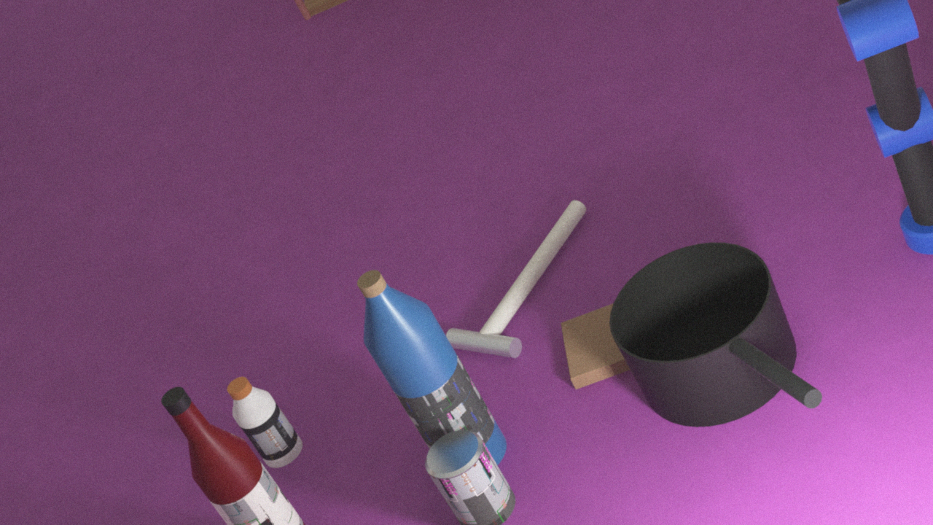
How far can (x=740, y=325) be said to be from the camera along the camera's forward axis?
214.8 cm

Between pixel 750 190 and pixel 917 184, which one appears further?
pixel 750 190

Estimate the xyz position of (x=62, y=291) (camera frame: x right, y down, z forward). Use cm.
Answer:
(-67.2, 4.8, 288.0)

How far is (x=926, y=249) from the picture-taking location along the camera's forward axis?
210.1 cm

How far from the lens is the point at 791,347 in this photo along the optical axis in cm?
206.1

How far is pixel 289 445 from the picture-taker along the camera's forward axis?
90.65 inches

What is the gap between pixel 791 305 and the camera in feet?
7.033

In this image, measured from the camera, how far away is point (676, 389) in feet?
6.614

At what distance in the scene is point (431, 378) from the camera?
2.043 m

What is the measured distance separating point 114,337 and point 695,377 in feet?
3.567

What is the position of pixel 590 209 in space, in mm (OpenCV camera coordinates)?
(175, -75, 2456)

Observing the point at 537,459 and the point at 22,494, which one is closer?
the point at 537,459

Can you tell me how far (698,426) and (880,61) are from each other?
0.482 m

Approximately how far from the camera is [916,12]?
248.7 centimetres

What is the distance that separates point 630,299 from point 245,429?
0.544 meters

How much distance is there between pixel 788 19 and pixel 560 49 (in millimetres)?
388

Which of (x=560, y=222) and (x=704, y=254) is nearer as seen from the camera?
(x=704, y=254)
